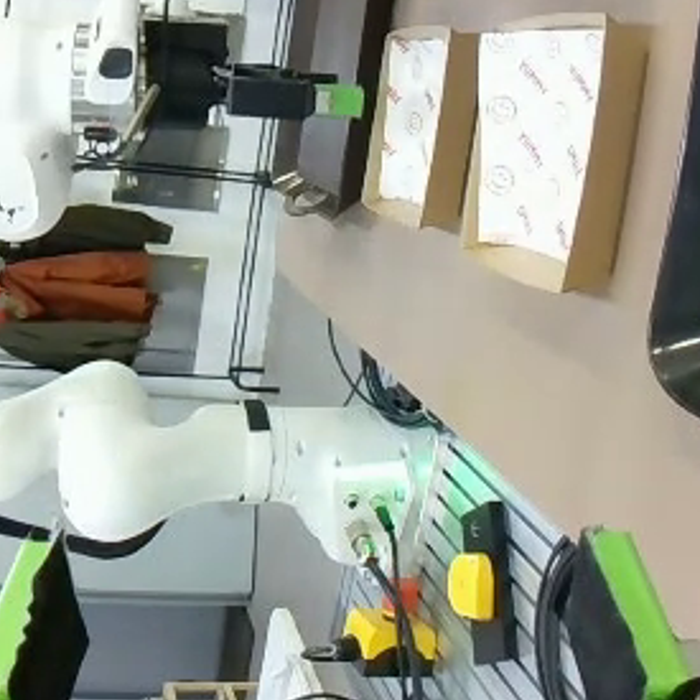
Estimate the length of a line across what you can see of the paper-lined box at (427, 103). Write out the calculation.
Physical span ≈ 15.0 cm
Edges: (409, 225), (439, 26)
Apparent span = √((439 − 409)² + (225 − 26)²) = 201 px
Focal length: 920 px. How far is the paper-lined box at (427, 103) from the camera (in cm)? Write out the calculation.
Depth = focal length × physical span ÷ apparent span = 920 × 15.0 ÷ 201 = 68.7 cm
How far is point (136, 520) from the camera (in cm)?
94.5
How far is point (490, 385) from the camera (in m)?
0.58
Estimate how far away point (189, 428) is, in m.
1.01
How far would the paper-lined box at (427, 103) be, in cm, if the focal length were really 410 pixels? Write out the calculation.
Depth = focal length × physical span ÷ apparent span = 410 × 15.0 ÷ 201 = 30.6 cm
